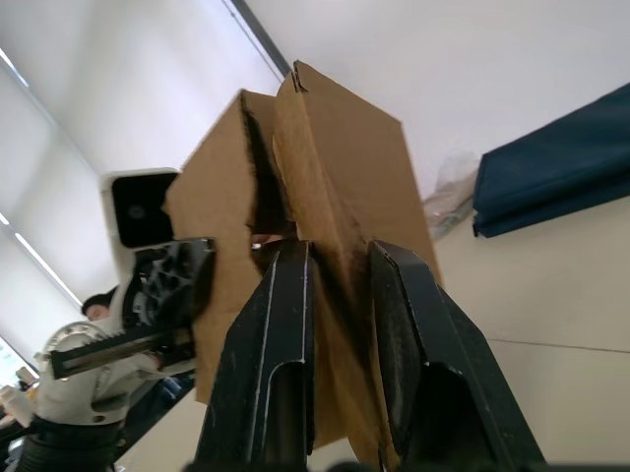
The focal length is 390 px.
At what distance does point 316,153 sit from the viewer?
0.10 meters

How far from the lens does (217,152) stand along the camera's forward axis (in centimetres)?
12.3

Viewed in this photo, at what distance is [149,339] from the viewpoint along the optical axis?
0.17 m

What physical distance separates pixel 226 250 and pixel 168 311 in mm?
61

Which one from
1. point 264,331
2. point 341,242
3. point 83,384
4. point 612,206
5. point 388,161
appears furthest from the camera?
point 612,206

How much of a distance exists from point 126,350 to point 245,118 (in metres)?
0.12

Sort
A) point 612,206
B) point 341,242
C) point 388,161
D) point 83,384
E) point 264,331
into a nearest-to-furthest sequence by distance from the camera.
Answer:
1. point 264,331
2. point 341,242
3. point 388,161
4. point 83,384
5. point 612,206

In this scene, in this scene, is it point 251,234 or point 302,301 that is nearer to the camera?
point 302,301

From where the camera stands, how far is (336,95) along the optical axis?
11.2 cm

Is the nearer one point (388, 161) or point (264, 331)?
point (264, 331)

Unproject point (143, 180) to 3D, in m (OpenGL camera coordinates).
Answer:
(-0.093, 0.029, -0.211)

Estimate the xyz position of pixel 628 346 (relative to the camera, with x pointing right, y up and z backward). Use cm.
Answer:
(21.7, -7.8, -26.3)

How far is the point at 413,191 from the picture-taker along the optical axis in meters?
0.15

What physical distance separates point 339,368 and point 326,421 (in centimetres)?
1.5

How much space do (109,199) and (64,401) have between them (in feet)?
0.48

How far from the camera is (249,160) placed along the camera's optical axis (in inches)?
4.29

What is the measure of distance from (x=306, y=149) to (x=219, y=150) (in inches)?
1.44

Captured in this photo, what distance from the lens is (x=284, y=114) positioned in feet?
0.35

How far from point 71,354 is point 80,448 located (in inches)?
5.84

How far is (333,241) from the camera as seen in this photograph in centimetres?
9.4

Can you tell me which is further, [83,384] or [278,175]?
[83,384]

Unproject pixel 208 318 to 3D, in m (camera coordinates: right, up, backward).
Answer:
(-0.041, -0.033, -0.151)

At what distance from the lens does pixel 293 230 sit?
114 mm
